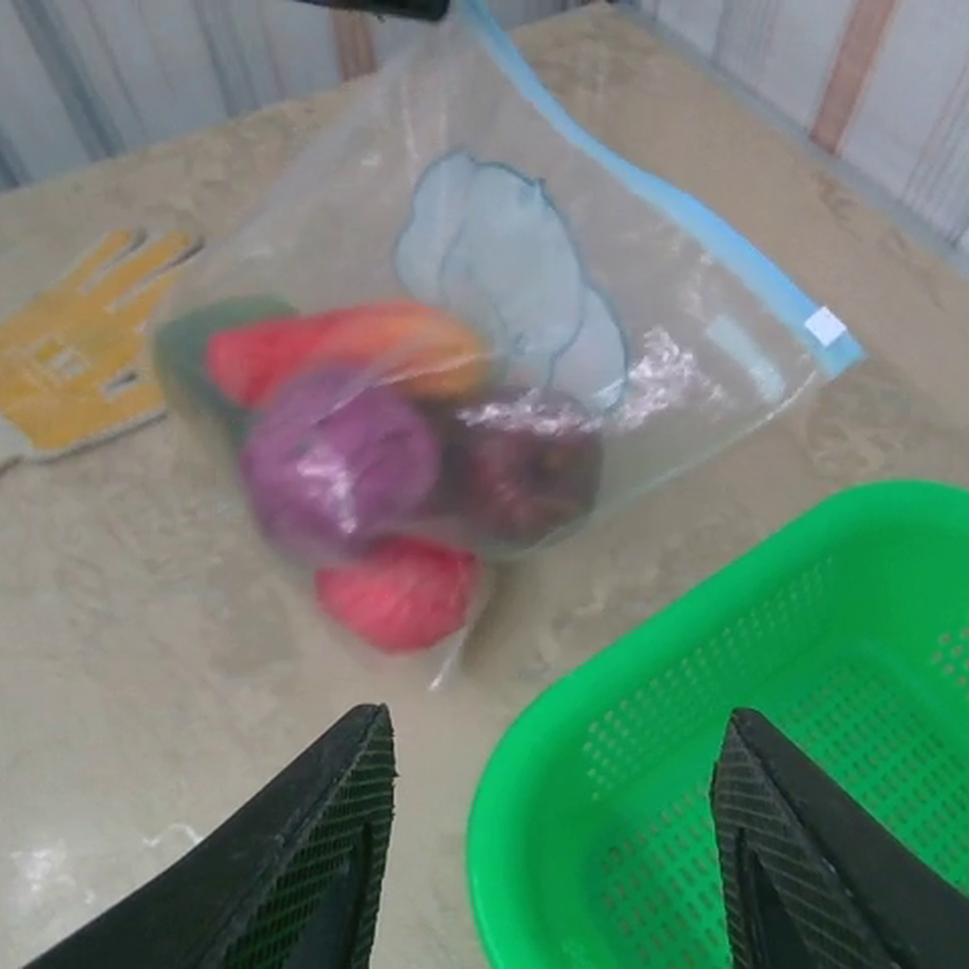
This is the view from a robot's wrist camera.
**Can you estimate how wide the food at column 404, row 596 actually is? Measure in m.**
About 0.06 metres

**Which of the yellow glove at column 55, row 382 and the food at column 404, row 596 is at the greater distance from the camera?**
The yellow glove

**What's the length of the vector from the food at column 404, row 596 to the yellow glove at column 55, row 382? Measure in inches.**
About 11 inches

